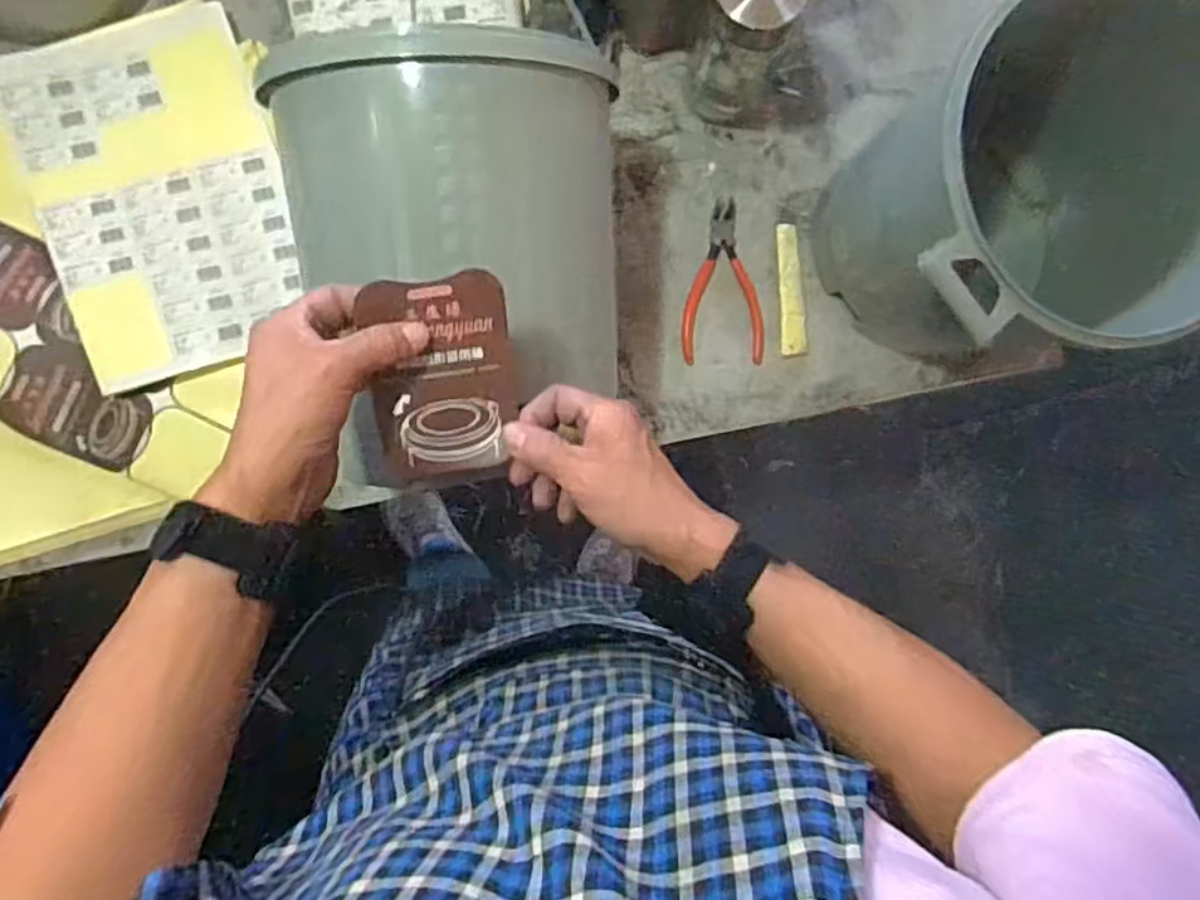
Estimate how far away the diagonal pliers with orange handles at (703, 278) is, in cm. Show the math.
Edges: (730, 198), (687, 364)
True size ~ 15.8 cm
Apparent size = sqrt((730 - 687)**2 + (364 - 198)**2) = 171 px
Focal length ~ 770 px
Depth = focal length * true size / apparent size = 770 * 15.8 / 171 = 71.1 cm
